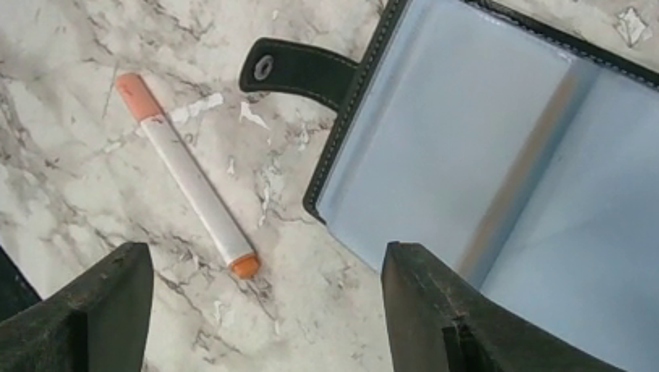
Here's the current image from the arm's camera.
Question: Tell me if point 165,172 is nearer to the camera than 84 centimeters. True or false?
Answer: True.

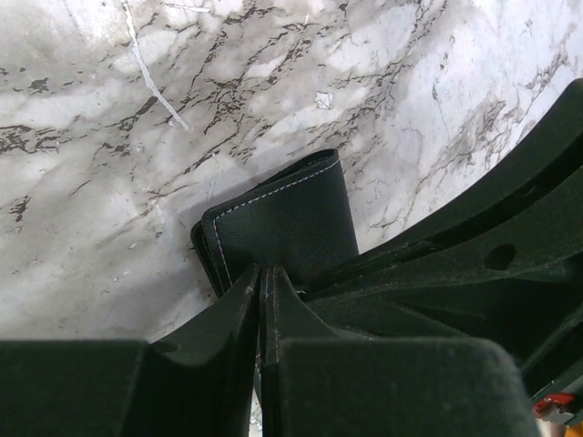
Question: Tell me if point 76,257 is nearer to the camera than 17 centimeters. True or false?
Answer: True.

